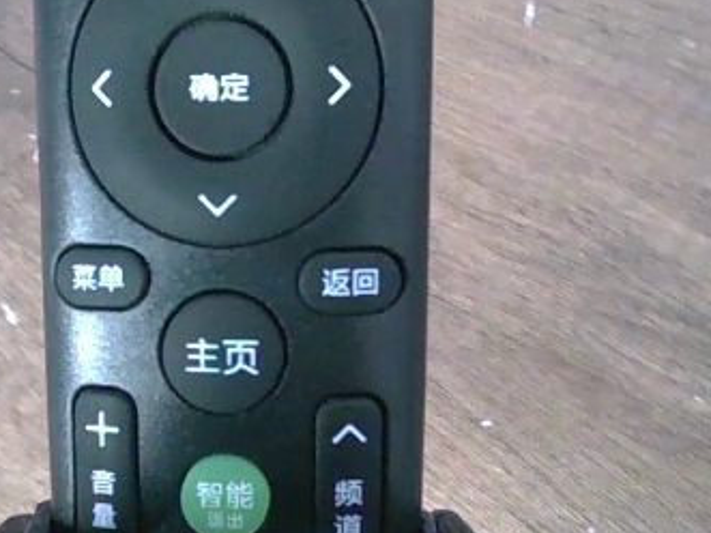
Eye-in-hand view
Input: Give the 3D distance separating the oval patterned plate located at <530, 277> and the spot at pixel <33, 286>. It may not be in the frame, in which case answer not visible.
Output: not visible
Input: Quick sanity check: the black remote control located at <222, 177> more than 15 cm out from the camera? True or false? It may not be in the frame, in which case answer not visible.
Output: false
Input: how far away is the spot at pixel <368, 160> from the spot at pixel <626, 413>
Output: approximately 16.7 cm
